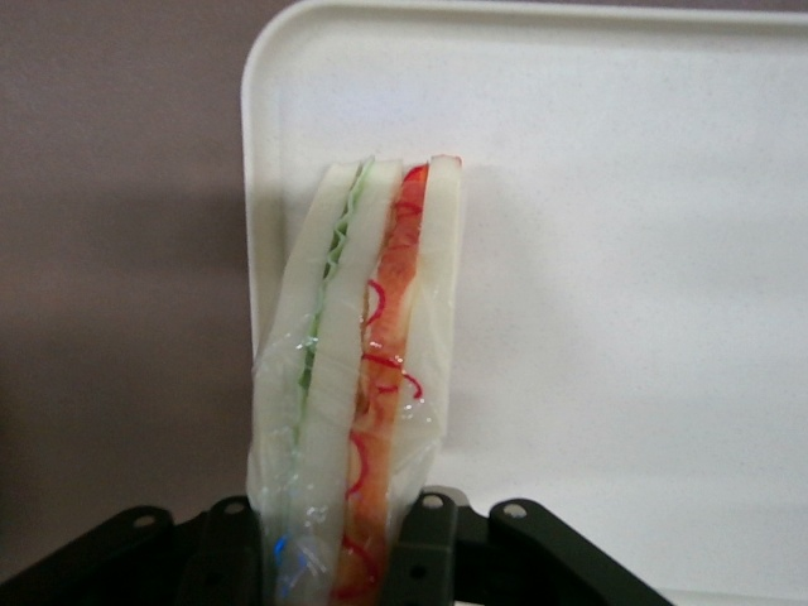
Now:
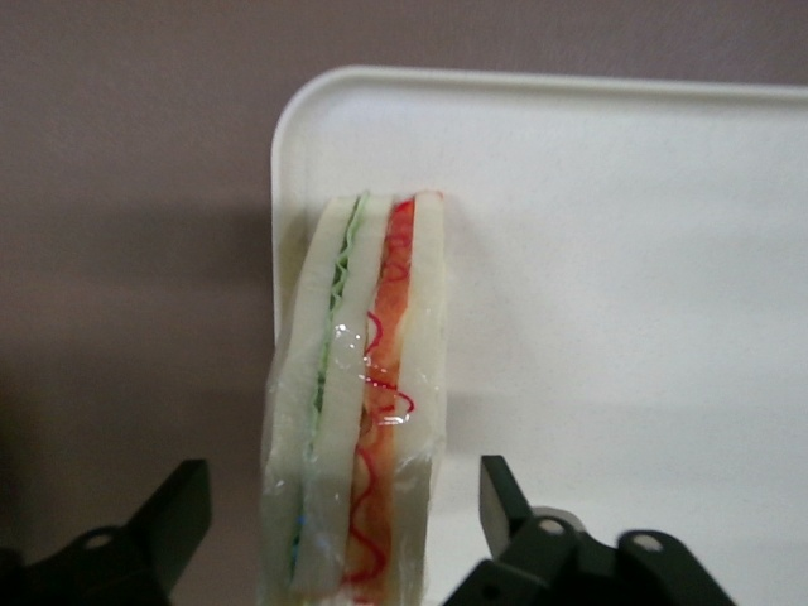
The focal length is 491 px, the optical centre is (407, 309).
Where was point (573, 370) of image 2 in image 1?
[572, 333]
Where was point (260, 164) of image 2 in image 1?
[234, 125]
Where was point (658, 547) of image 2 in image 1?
on the gripper
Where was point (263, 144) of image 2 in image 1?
[235, 102]
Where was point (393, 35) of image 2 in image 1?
out of view
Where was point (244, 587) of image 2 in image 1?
hidden
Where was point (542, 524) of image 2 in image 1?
on the gripper
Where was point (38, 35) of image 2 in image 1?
out of view
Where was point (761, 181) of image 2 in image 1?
[768, 122]
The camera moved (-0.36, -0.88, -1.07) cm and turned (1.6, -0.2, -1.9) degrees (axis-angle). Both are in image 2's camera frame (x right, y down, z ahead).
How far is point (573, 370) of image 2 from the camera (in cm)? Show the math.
Same point in image 1: (572, 333)
Lens distortion: small
With the camera's turn undone = (572, 333) rotated by (-1.6, 0.2, 1.9) degrees = (573, 352)
Parallax in y = 352 − 370 = -18 px
Pixels from centre = 352 − 309 = 43 px
Depth = (focal length × move down − pixels from centre × move ahead) / parallax = (491 × (-0.88) − 43 × (-1.07)) / (-18) = (-432.08 − (-46.01)) / (-18) = -386.07 / (-18) = 21.4 cm
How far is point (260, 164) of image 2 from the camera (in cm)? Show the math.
Same point in image 1: (234, 125)
Lens distortion: small
With the camera's turn undone = (234, 125) rotated by (-1.6, 0.2, 1.9) degrees = (244, 135)
Parallax in y = 135 − 164 = -29 px
Pixels from centre = 135 − 309 = -174 px
Depth = (focal length × move down − pixels from centre × move ahead) / parallax = (491 × (-0.88) − (-174) × (-1.07)) / (-29) = (-432.08 − 186.18) / (-29) = -618.26 / (-29) = 21.3 cm
